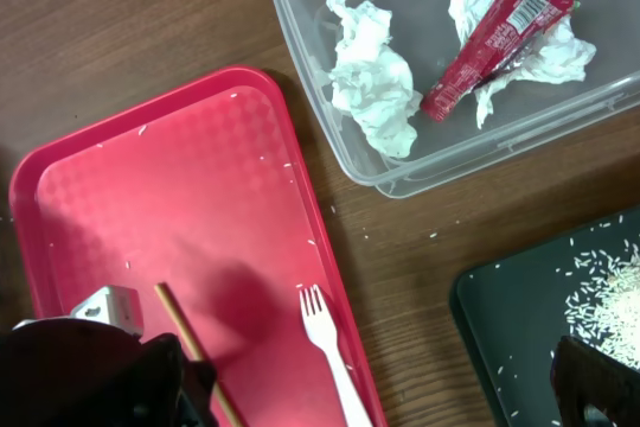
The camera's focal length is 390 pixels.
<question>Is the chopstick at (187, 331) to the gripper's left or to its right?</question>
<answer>left</answer>
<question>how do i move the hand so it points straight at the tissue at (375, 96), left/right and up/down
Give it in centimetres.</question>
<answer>0.4 centimetres right, 2.9 centimetres up</answer>
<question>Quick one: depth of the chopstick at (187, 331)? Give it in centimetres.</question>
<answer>approximately 35.3 centimetres</answer>
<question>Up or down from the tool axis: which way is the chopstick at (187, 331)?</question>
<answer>down</answer>
